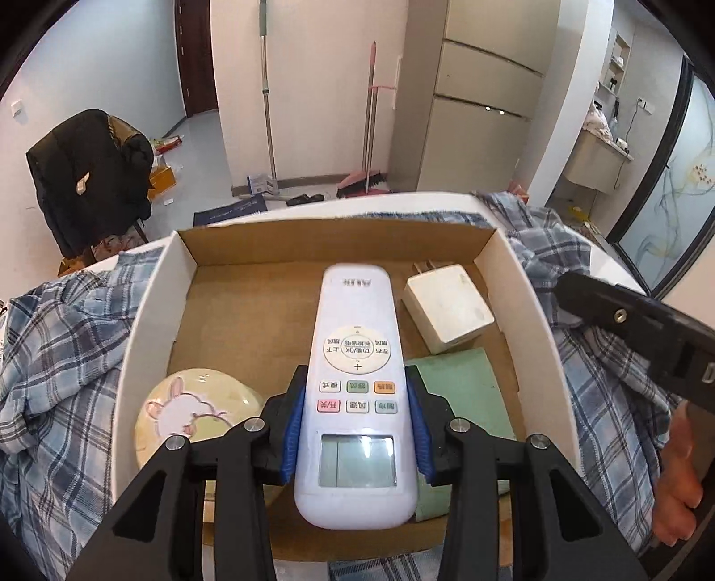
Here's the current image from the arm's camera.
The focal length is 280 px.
Input: Which has the larger distance to the camera, point (300,211) or point (455,240)?
(1) point (455,240)
(2) point (300,211)
Output: 2
Input: Which has the larger distance to the camera, point (305,213) or point (342,288)?
(1) point (342,288)
(2) point (305,213)
Output: 2
Input: Which has the larger distance to the camera, point (169,139) or point (310,160)?
(1) point (169,139)
(2) point (310,160)
Output: 1
